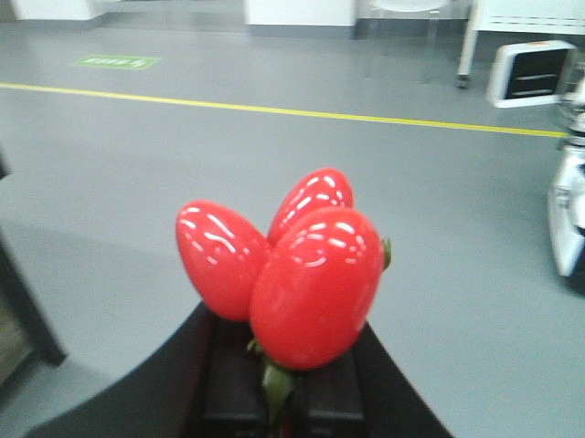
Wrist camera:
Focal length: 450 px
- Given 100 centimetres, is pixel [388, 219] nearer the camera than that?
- no
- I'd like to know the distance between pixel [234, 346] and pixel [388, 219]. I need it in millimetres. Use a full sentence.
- Measured point to point, pixel [234, 346] and pixel [388, 219] are 1789 millimetres apart.
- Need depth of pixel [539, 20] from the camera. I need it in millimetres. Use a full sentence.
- Pixel [539, 20] sits 2560 millimetres from the camera.
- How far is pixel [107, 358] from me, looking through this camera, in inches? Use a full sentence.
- The camera is separated from pixel [107, 358] by 52.0 inches.
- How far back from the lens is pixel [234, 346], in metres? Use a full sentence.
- The camera is separated from pixel [234, 346] by 0.097 metres.
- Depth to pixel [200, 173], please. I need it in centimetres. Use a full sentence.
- The distance between the lens and pixel [200, 173] is 219.7 centimetres.
